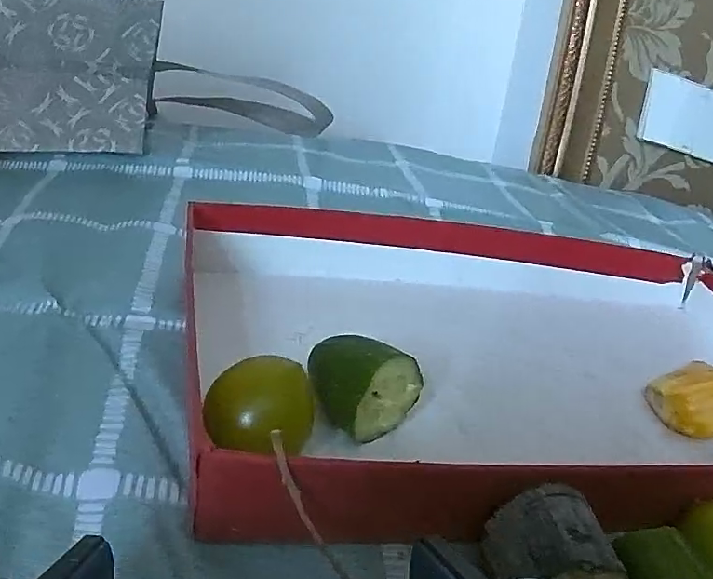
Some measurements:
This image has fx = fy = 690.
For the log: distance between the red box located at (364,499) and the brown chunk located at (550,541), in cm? Around 5.2 centimeters.
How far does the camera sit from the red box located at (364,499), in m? 0.183 meters from the camera.
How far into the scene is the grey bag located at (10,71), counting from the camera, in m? 0.437 meters.
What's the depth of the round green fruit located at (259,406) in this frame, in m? Roughly 0.198 meters.
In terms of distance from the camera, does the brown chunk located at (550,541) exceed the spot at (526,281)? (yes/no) No.
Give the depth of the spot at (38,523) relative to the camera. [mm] Its depth is about 174 millimeters.
